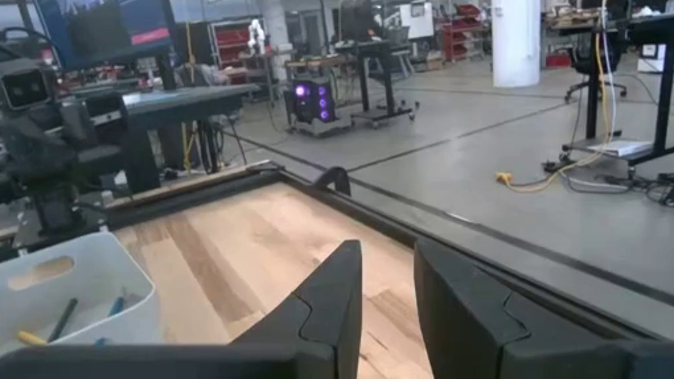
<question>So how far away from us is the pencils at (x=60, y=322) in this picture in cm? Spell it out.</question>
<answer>Forty-three centimetres</answer>
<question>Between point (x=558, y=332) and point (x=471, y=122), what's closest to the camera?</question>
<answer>Point (x=558, y=332)</answer>
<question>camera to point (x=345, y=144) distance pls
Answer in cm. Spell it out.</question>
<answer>Four hundred forty-three centimetres</answer>
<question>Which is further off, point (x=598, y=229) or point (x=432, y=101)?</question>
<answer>Point (x=432, y=101)</answer>
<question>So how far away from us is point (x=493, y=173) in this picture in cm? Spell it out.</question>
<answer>Three hundred eighteen centimetres</answer>
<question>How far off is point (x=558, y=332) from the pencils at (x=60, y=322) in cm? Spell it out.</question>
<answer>Forty-nine centimetres</answer>
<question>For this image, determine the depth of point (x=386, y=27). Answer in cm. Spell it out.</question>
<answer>Four hundred ninety-six centimetres</answer>
